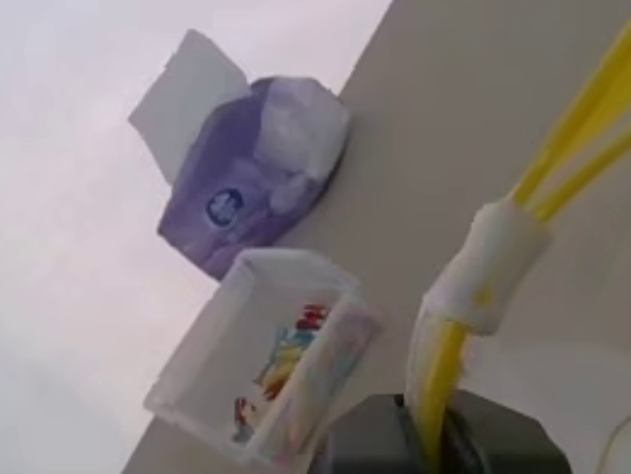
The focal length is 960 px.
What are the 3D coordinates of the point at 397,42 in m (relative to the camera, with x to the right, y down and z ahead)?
(0.059, -0.138, 0.704)

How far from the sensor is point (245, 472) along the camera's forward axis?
0.474 metres

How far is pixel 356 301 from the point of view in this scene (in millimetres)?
450

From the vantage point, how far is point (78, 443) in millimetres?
844

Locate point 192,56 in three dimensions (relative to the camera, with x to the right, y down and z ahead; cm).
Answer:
(-8.1, -11.8, 65.2)

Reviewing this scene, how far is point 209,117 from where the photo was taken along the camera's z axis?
0.653m

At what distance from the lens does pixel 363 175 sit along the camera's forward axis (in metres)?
0.597

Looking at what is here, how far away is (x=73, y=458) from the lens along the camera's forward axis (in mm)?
841

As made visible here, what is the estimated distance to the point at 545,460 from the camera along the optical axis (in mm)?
75

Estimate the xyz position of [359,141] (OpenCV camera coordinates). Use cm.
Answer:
(2.9, -6.2, 64.2)

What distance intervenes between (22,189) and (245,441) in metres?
0.445

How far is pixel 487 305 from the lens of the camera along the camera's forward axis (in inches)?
3.40

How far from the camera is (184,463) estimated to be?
0.542 m
